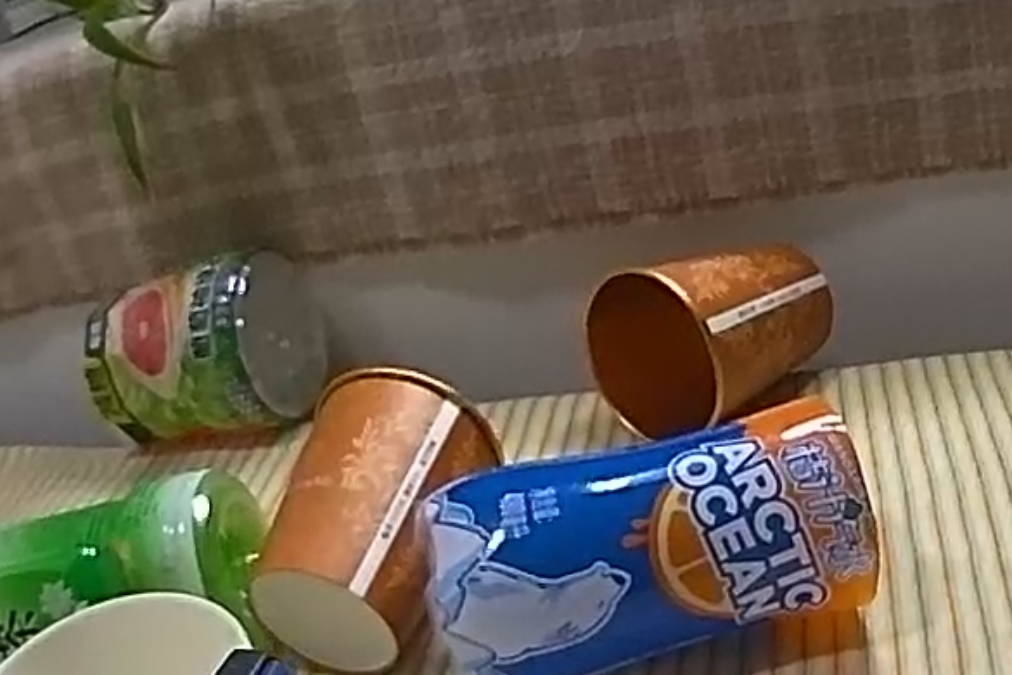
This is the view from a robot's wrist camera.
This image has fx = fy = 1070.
(1) Suppose the green tea bottle located at (x=182, y=532) is pushed on its left side, camera view. Does it slide toward the blue-orange packet located at (x=566, y=570)?
Solution: yes
(2) If a cover slid in from the right edge of the image, would the green tea bottle located at (x=182, y=532) be hidden before or after the blue-orange packet located at (x=566, y=570)?
Solution: after
